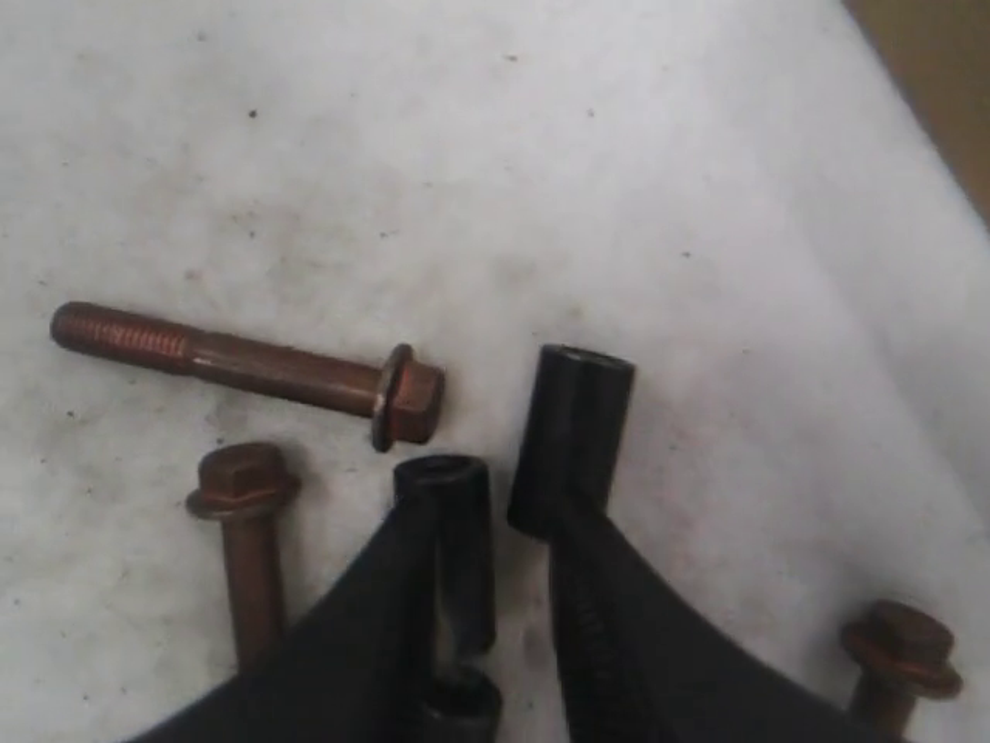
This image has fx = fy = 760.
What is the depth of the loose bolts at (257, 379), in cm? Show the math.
Actual size ≈ 6.4 cm
Opposite edges: (111, 360), (442, 405)
Size in the image = √((442 - 111)² + (405 - 360)²) = 334 px
Distance from the camera = focal length · actual size / size in the image = 760 · 6.4 / 334 = 14.6 cm
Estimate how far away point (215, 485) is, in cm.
13.8
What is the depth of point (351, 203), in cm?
14.7
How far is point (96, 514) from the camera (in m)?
0.153
